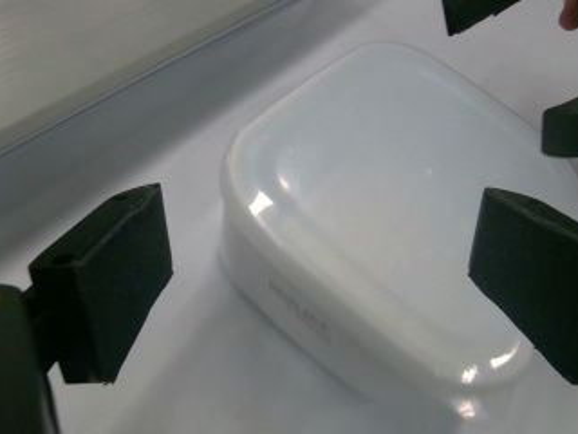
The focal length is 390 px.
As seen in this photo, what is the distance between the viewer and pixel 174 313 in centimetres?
15.6

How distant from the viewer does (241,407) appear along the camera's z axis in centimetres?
14.5

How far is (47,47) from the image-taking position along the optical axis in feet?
0.628

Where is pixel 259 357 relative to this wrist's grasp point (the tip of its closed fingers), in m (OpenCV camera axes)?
(-0.023, 0.053, 0.044)

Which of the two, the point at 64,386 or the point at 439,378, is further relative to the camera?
the point at 64,386

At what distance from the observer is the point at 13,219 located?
0.526 ft

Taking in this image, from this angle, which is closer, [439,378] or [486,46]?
[439,378]

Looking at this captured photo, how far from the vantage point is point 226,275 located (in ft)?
0.556

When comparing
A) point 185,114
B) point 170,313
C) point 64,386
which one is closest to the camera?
point 64,386

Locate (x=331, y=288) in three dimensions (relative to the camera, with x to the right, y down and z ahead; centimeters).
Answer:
(1.2, 2.0, 10.7)

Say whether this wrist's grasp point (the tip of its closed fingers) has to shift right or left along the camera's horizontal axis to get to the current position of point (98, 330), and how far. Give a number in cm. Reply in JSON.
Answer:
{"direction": "left", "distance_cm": 4.6}

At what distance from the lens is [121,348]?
0.078 meters

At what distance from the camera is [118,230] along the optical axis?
0.256 feet

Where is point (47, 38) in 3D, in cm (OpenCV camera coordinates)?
(-11.9, -8.8, 19.4)

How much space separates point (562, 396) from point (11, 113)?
27.8 centimetres

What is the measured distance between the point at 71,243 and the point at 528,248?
0.089 meters

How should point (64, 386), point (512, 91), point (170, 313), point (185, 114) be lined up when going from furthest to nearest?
point (512, 91)
point (185, 114)
point (170, 313)
point (64, 386)

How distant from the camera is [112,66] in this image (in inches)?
7.71

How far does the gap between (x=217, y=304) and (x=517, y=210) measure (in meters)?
0.118

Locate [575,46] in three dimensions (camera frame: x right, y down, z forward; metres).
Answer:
(0.270, -0.161, 0.363)

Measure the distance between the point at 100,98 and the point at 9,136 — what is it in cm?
4.5

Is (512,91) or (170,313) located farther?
(512,91)

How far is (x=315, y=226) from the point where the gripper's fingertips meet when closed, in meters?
0.005

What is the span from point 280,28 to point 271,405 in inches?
9.26

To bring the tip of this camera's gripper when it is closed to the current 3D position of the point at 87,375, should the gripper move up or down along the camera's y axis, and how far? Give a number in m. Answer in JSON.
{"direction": "down", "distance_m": 0.027}

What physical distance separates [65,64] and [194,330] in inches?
5.58

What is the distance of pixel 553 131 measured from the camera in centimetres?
13.2
